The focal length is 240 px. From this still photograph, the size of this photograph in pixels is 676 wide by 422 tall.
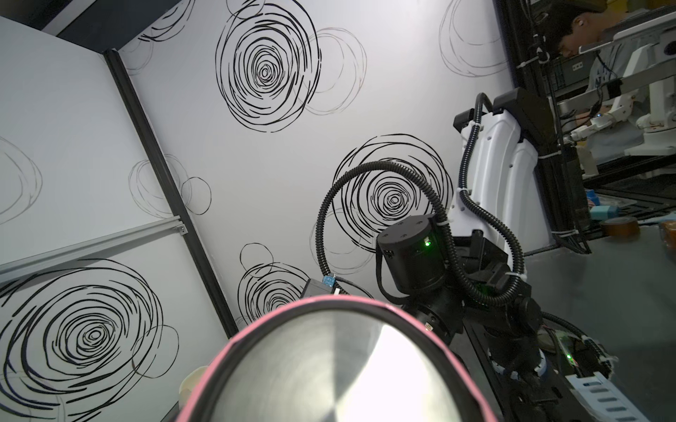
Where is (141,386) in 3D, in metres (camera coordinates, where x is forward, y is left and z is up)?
(0.571, 0.472, -0.395)

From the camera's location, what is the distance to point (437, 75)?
576 mm

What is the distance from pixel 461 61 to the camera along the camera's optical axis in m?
0.561

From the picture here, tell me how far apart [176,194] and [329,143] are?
539 mm

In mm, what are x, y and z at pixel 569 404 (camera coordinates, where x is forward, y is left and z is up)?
(282, -281, -215)

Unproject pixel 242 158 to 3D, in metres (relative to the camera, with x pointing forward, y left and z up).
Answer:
(0.722, 0.288, 0.158)

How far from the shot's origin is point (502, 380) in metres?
0.335

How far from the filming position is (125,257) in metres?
0.623

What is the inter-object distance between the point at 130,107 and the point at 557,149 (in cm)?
117.8

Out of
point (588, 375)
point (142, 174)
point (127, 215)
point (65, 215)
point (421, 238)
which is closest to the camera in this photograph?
point (421, 238)

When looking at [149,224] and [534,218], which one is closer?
[534,218]

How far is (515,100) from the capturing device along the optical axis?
322 mm

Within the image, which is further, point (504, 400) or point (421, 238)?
point (504, 400)

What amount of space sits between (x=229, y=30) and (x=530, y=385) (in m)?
0.951

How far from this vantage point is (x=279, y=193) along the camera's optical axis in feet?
2.365

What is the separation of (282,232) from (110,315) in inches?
17.58

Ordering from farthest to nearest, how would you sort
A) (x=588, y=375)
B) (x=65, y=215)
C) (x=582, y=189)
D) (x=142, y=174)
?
(x=142, y=174) → (x=582, y=189) → (x=65, y=215) → (x=588, y=375)

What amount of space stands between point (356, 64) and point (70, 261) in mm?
794

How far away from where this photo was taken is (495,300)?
0.237 metres

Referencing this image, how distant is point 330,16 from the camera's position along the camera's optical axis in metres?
0.597

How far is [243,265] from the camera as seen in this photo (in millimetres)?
800

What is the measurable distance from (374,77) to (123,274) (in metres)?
0.802
